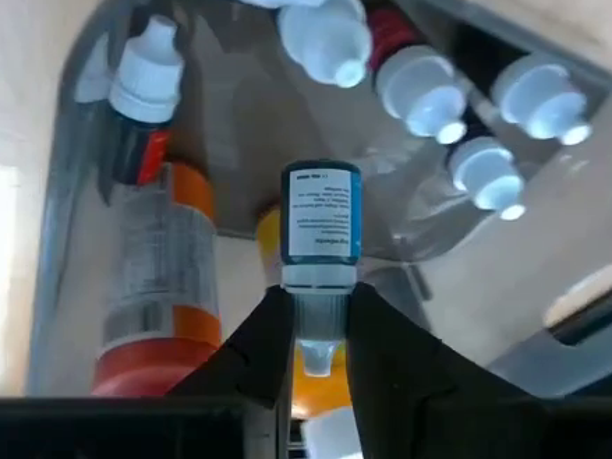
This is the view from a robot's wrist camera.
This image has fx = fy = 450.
**Seen from the camera, which is farther off, pixel (572, 182) or pixel (148, 272)?**
Pixel (572, 182).

**How far does pixel (467, 156) lie from the point of view of this shot (mm)? A rough figure will do. Say it as you would aloud.**
One hundred forty-two millimetres.

**Depth ordering question: pixel (158, 374) in front of pixel (120, 225) relative to the camera? True or false?**
True.

**Judging from the image, how far is pixel (467, 156) from the orange bottle @ (159, 285) (mm)? A rough figure will do. Say it as you would aloud.**
Ninety-nine millimetres.

**Estimate the camera's range to the orange bottle @ (159, 285). Give it in mm. A rough figure will do. Say it as you would aloud.**
One hundred twenty-one millimetres.

**What's the range from the camera to pixel (123, 190) (mm)? A rough figure will do. Say it as you would aloud.**
One hundred forty-one millimetres.

**Along the viewing direction, how far away is pixel (208, 158) (mm)? A rough figure will do. Say it as you would aloud.**
One hundred sixty-one millimetres.

